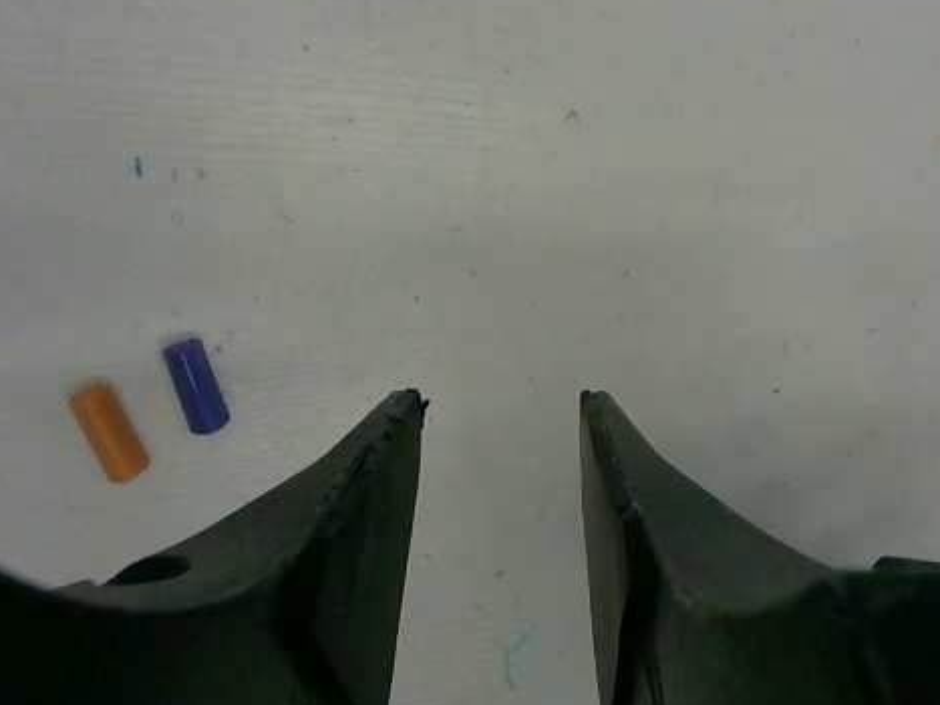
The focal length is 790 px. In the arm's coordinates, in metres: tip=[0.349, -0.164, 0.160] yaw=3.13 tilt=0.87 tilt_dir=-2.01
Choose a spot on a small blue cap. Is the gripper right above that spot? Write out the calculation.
Small blue cap: pixel (200, 393)
Going straight down, the gripper lands at: (342, 309)
Gap right in the image ≈ -0.048 m
Gap up in the image ≈ -0.025 m
Image right, in the arm's axes = (cos(yaw), sin(yaw)) = (cos(3.13), sin(3.13)) = (-1.000, 0.012)
Image up, in the arm's axes = (-sin(yaw), cos(yaw)) = (-0.012, -1.000)
Move = gap right × image right + gap up × image up = -0.048 × (-1.000, 0.012) + (-0.025) × (-0.012, -1.000) = (0.048, 0.024) m
Target = tip + move = (0.349, -0.164) + (0.048, 0.024) = (0.397, -0.140) m
Distance to move = √(0.048² + 0.024²) = 0.054 m
Lined up (within 0.02 m)? 0.054 ≥ 0.02, so no
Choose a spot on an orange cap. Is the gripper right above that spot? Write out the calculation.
Orange cap: pixel (95, 405)
Going straight down, the gripper lands at: (342, 309)
Gap right in the image ≈ -0.078 m
Gap up in the image ≈ -0.025 m
Image right, in the arm's axes = (cos(yaw), sin(yaw)) = (cos(3.13), sin(3.13)) = (-1.000, 0.012)
Image up, in the arm's axes = (-sin(yaw), cos(yaw)) = (-0.012, -1.000)
Move = gap right × image right + gap up × image up = -0.078 × (-1.000, 0.012) + (-0.025) × (-0.012, -1.000) = (0.078, 0.024) m
Target = tip + move = (0.349, -0.164) + (0.078, 0.024) = (0.427, -0.140) m
Distance to move = √(0.078² + 0.024²) = 0.082 m
Lined up (within 0.02 m)? 0.082 ≥ 0.02, so no
